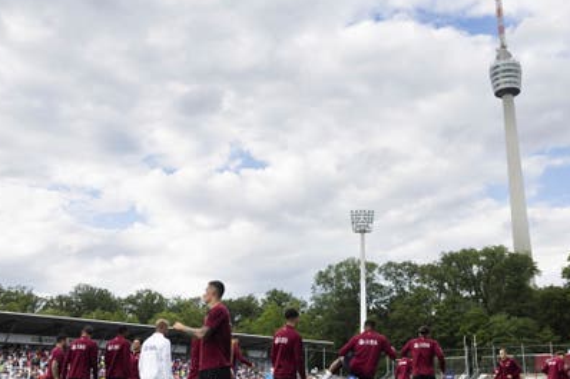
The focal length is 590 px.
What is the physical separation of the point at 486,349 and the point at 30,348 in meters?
41.2

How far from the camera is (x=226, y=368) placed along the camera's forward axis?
24.0 feet

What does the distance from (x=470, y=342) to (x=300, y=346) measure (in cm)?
7166

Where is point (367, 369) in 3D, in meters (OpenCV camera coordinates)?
(1.48, 3.23, 10.44)

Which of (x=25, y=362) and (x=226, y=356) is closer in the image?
(x=226, y=356)

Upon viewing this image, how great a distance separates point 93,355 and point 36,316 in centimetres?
4025

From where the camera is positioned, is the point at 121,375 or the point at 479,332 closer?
the point at 121,375

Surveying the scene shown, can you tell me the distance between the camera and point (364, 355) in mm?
10501

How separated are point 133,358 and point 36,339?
145ft

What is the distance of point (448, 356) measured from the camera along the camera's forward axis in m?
51.4

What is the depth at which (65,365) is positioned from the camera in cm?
1337

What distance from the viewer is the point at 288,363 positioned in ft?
30.2

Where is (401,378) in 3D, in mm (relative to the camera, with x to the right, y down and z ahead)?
(4067, 6594, 20265)

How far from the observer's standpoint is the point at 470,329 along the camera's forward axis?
74375 millimetres

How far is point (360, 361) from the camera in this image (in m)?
10.5

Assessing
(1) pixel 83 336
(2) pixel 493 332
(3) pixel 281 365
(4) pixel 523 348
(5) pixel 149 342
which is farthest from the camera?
(2) pixel 493 332

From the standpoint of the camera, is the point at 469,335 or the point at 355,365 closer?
the point at 355,365

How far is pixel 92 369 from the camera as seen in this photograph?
1298 centimetres

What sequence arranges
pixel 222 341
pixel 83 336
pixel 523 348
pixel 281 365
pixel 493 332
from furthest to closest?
pixel 493 332
pixel 523 348
pixel 83 336
pixel 281 365
pixel 222 341

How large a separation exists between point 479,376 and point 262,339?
25279 mm

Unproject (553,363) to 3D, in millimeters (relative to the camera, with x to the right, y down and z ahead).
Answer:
(7670, 5004, 16386)

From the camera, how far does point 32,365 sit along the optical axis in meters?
47.6

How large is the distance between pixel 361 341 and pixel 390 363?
4988 cm
